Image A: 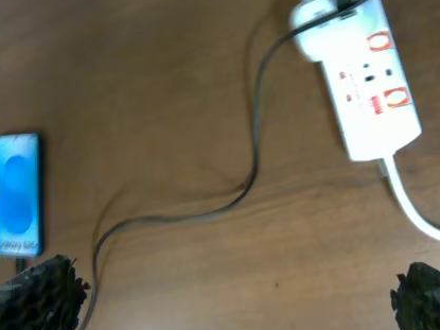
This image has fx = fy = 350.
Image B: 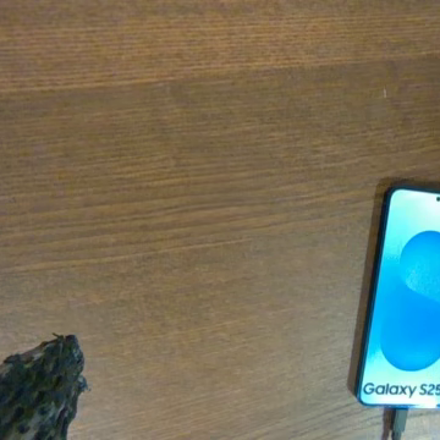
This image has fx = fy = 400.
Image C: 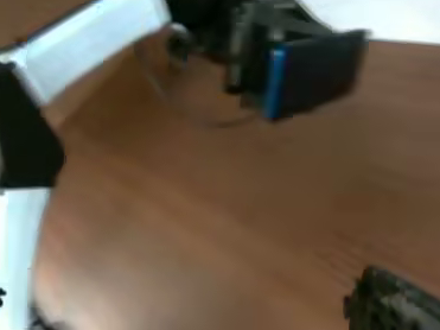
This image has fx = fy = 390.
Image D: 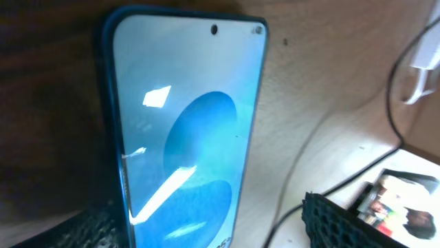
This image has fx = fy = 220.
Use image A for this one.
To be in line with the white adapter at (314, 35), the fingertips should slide 63mm right.
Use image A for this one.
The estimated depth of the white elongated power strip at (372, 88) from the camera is 316mm.
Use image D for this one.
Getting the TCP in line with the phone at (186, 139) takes 12mm left and 28mm up.
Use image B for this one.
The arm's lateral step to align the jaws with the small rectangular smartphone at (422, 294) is 110mm right.
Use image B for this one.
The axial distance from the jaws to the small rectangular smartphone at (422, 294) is 161mm.
